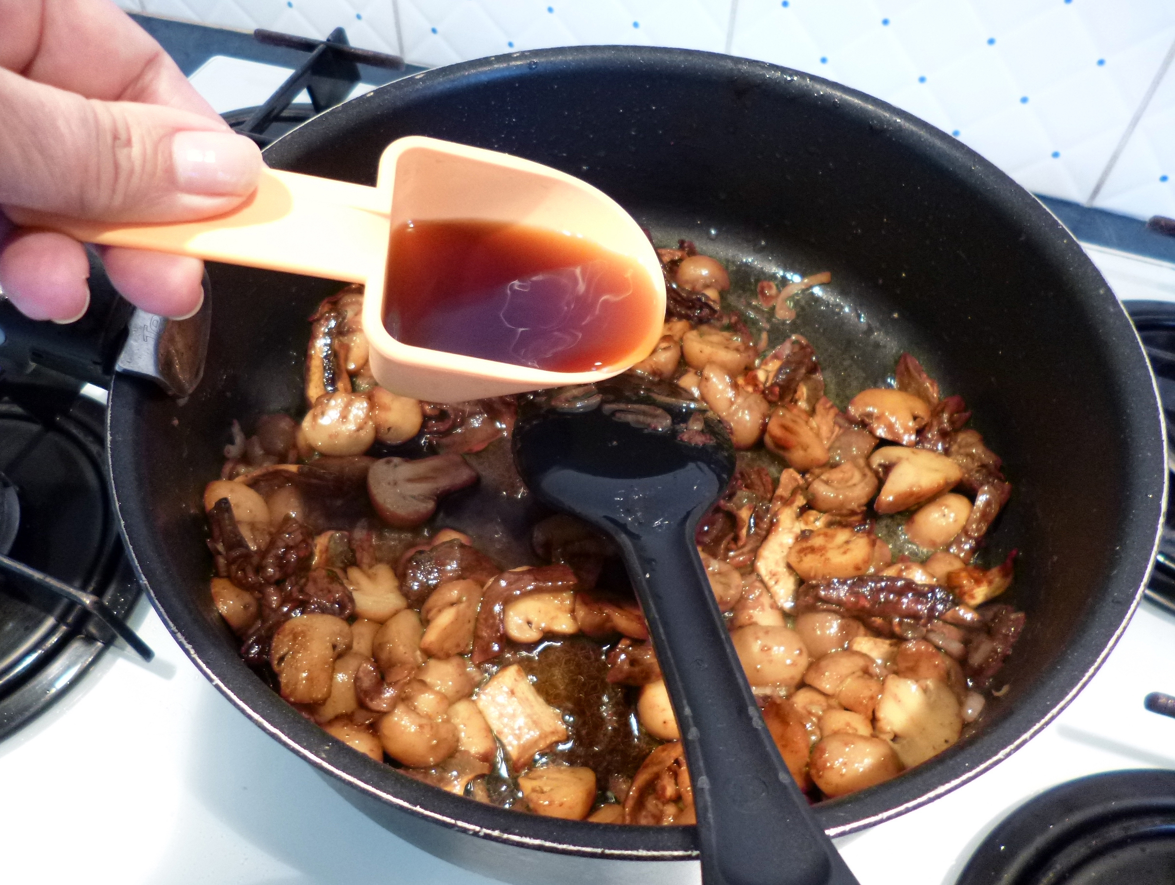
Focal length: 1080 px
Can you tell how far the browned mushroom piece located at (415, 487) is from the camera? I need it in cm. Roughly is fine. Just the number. 27
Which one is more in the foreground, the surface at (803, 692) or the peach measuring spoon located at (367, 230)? peach measuring spoon located at (367, 230)
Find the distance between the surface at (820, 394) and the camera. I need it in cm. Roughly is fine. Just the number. 31
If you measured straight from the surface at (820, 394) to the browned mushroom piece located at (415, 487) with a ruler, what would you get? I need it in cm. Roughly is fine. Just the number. 12
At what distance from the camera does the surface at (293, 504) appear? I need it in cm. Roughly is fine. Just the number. 27
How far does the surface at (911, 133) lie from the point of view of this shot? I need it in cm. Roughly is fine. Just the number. 28
